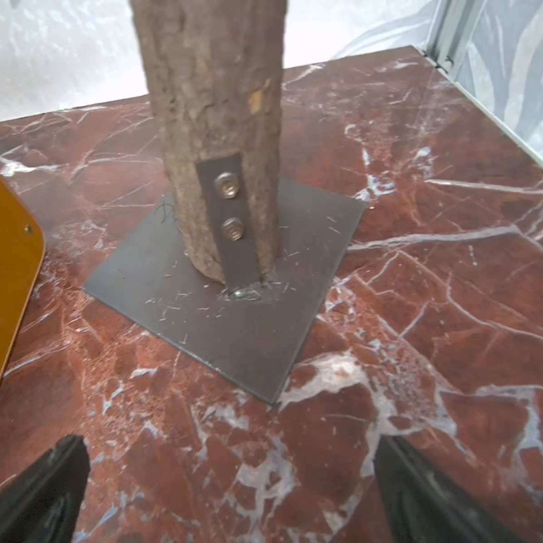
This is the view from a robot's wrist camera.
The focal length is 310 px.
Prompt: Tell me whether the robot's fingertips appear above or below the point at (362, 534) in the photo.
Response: Above

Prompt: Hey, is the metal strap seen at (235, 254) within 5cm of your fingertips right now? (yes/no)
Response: No

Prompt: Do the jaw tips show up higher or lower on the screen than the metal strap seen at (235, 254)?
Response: Lower

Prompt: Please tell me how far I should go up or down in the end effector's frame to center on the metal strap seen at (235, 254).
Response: 2.3cm up

